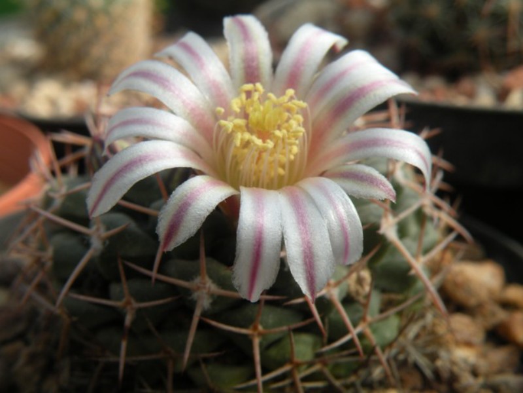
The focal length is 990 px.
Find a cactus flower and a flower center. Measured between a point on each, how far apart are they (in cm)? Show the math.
Cactus flower: at (260, 149), depth ≈ 9.8 cm
Flower center: at (261, 138), depth ≈ 10.1 cm
Gap across the image ≈ 0.1 cm
Depth gap = 10.1 − 9.8 = 0.3 cm
Total distance = √(gap across the image² + depth gap²) = √(0.1² + 0.3²) = 0.3 cm
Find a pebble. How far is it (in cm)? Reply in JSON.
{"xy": [474, 282], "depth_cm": 13.2}
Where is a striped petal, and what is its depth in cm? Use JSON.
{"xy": [136, 171], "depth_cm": 9.0}
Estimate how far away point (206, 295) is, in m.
0.096
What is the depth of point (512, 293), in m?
0.135
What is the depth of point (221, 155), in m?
0.102
